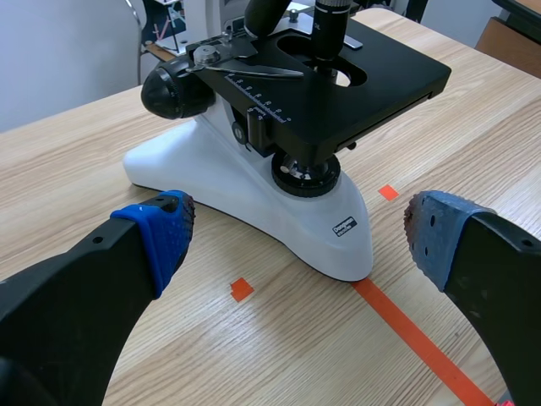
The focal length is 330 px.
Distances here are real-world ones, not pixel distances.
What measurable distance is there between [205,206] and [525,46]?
98.3 centimetres

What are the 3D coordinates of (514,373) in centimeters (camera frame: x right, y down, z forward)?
(6.0, 4.1, 8.2)

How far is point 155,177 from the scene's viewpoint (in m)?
0.371

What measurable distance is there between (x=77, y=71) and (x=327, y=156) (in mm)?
1348

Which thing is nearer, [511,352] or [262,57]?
[511,352]

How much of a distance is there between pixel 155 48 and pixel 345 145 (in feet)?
3.940

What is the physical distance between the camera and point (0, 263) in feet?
1.098

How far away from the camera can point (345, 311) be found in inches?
12.28

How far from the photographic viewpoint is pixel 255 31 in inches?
9.72

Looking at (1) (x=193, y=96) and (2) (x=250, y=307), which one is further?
(2) (x=250, y=307)

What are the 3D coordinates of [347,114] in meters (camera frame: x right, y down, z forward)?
(0.044, -0.057, 0.199)

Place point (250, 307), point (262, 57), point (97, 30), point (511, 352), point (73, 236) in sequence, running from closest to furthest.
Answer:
point (511, 352) < point (262, 57) < point (250, 307) < point (73, 236) < point (97, 30)

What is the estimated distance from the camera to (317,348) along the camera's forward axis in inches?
11.45

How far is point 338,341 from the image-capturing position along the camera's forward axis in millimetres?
295

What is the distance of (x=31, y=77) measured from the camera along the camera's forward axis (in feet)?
3.463

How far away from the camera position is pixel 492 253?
8.4 centimetres

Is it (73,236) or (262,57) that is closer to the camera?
(262,57)

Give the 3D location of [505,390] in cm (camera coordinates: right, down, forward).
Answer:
(19.4, 15.2, 27.5)

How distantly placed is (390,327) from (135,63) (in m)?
1.574

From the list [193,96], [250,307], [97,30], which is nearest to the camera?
[193,96]

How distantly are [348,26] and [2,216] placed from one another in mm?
410

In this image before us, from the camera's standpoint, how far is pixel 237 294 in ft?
1.051

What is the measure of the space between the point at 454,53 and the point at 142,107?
0.584 m
